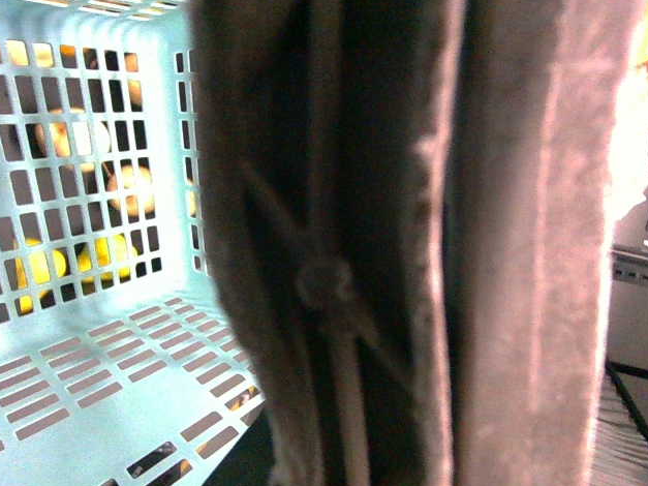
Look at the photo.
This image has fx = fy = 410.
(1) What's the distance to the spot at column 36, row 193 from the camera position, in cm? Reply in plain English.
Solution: The spot at column 36, row 193 lies at roughly 25.8 cm from the camera.
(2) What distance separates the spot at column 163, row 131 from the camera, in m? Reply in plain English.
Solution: The range from the camera to the spot at column 163, row 131 is 0.313 m.
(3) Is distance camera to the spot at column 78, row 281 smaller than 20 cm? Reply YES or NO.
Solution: NO.
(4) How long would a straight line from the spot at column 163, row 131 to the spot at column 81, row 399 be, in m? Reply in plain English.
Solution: The Euclidean distance from the spot at column 163, row 131 to the spot at column 81, row 399 measures 0.193 m.
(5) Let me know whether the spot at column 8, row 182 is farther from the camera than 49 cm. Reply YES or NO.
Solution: NO.
